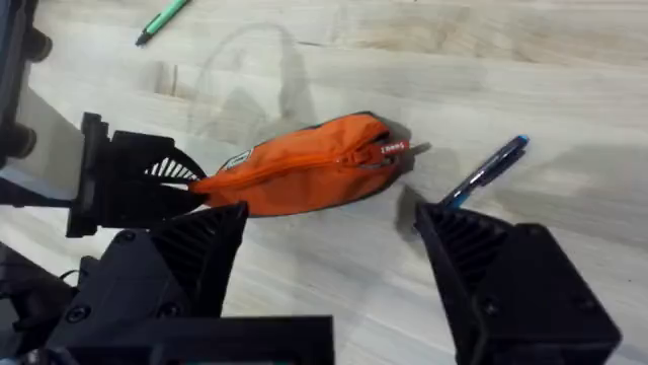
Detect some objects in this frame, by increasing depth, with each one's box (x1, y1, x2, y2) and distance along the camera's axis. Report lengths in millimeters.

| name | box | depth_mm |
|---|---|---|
| blue pen | [439, 135, 530, 208] | 328 |
| green pen | [136, 0, 191, 47] | 527 |

